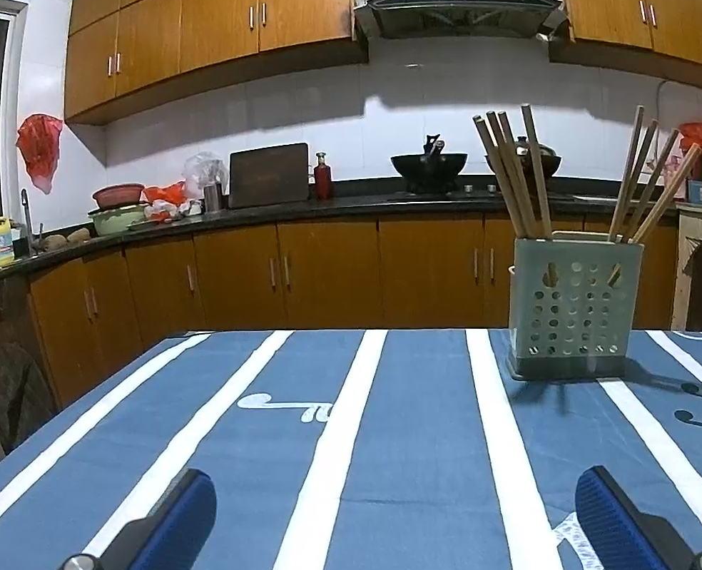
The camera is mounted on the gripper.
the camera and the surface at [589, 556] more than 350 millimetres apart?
No

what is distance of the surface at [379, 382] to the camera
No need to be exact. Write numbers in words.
Four hundred thirty-three millimetres

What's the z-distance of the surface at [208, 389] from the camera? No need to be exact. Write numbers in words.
Four hundred forty millimetres

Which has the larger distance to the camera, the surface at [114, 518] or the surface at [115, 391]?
The surface at [115, 391]

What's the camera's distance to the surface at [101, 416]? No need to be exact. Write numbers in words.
Three hundred eighty-five millimetres

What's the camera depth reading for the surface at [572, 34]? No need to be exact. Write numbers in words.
One thousand four hundred fifty-three millimetres

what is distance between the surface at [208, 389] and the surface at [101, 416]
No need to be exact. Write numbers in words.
One hundred twenty-two millimetres

